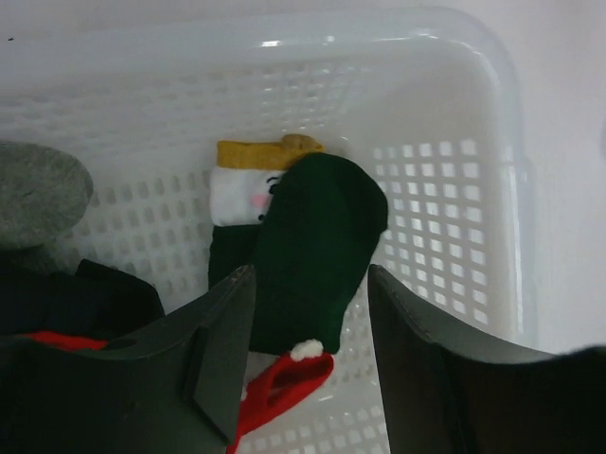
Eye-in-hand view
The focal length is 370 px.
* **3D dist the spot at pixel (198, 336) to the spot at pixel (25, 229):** 6.6 inches
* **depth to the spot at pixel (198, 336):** 3.2 inches
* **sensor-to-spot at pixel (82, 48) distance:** 4.5 inches
